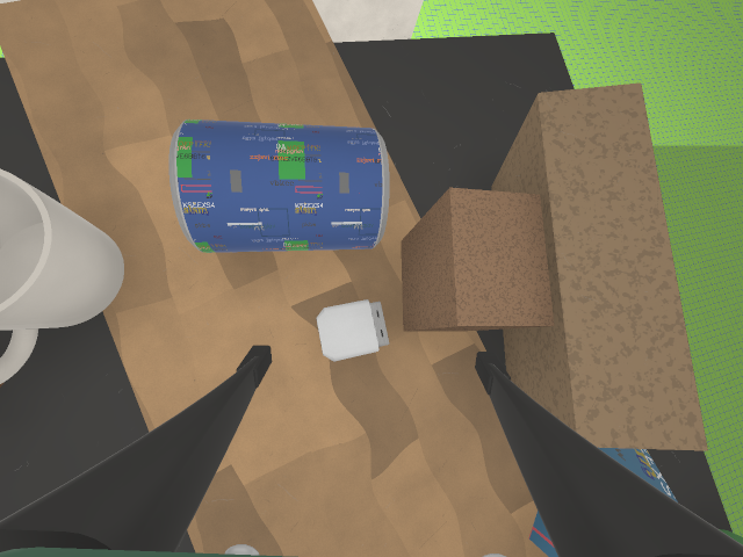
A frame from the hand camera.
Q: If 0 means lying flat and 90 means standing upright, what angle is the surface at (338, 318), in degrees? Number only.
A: 0
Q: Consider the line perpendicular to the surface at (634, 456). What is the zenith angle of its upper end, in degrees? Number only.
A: 46
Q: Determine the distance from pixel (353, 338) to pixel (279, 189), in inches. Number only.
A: 4.1
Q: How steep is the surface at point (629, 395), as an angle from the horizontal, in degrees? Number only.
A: 18
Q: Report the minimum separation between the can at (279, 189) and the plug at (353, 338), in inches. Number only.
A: 1.4
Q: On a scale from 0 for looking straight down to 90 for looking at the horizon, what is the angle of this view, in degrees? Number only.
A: 15
